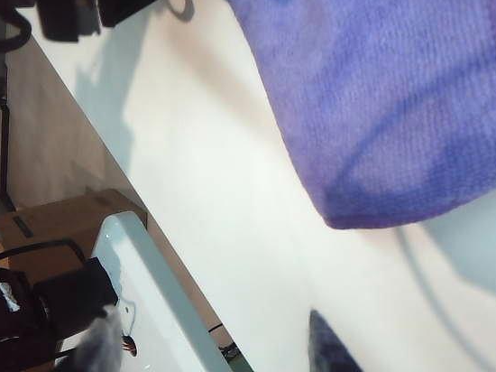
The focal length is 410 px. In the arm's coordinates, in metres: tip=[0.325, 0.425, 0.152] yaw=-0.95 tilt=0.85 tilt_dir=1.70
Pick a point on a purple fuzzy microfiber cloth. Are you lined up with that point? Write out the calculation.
Purple fuzzy microfiber cloth: at (451, 38)
Spot straight below the gripper: (409, 219)
Gap right in the picture: about 0.007 m
Gap up in the picture: about 0.069 m
Picture right, in the arm's axes = (cos(yaw), sin(yaw)) = (cos(-0.95), sin(-0.95)) = (0.582, -0.813)
Picture up, in the arm's axes = (-sin(yaw), cos(yaw)) = (0.813, 0.582)
Move = gap right * picture right + gap up * picture up = 0.007 * (0.582, -0.813) + 0.069 * (0.813, 0.582) = (0.060, 0.034) m
Target = tip + move = (0.325, 0.425) + (0.060, 0.034) = (0.385, 0.459) m
Length of the move = sqrt(0.060^2 + 0.034^2) = 0.069 m
Lined up (within 0.02 m)? 0.069 >= 0.02, so no
